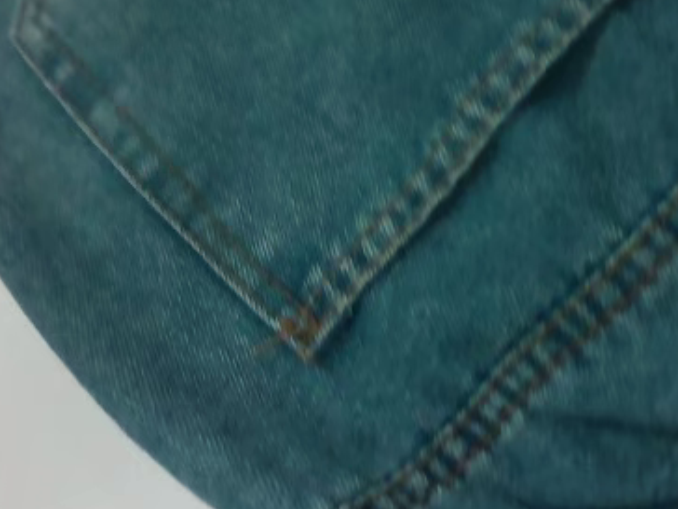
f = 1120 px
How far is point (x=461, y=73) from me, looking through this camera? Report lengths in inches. 9.6
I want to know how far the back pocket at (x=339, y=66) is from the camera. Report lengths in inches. 10.1
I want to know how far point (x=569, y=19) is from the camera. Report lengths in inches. 9.3
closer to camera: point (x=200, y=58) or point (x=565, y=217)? point (x=565, y=217)
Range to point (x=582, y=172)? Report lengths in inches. 9.1
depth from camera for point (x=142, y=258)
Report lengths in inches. 10.5
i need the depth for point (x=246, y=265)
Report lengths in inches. 10.1
